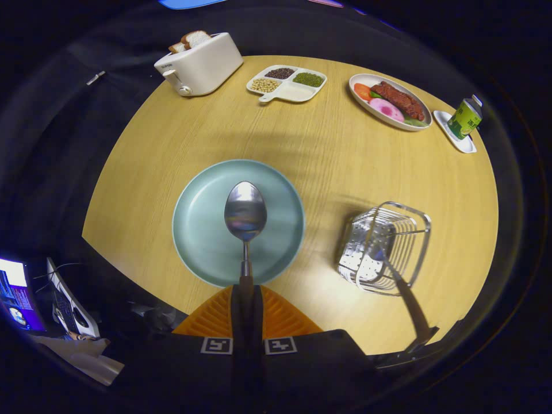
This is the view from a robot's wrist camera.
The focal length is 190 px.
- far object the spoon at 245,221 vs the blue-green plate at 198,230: the blue-green plate
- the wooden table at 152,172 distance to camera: 13 inches
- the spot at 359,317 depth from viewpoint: 9 inches
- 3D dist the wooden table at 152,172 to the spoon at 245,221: 11 inches
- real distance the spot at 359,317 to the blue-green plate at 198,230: 12 inches
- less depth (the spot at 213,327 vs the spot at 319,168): the spot at 213,327
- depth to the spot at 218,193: 11 inches
